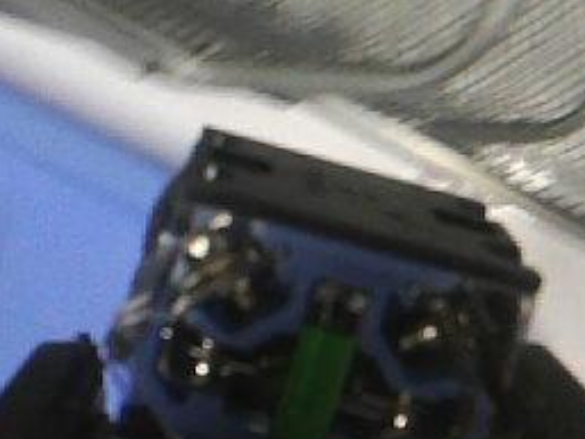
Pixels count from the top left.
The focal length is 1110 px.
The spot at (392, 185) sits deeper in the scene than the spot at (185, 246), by 2.0 cm.
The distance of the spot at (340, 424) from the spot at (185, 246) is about 2.2 cm.
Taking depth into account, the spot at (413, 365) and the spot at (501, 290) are 1.1 cm apart.
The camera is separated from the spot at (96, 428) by 10.8 cm.
